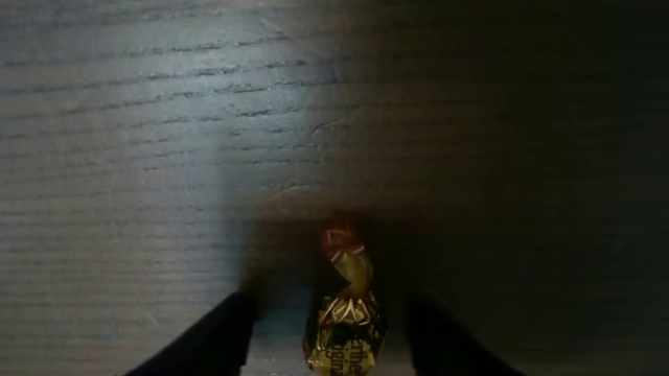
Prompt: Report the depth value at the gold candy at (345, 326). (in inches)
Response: 3.1 inches

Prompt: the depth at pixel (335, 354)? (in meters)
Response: 0.080 meters

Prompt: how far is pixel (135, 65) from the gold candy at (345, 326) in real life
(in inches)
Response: 2.9 inches

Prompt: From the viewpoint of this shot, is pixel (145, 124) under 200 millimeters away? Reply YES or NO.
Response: YES

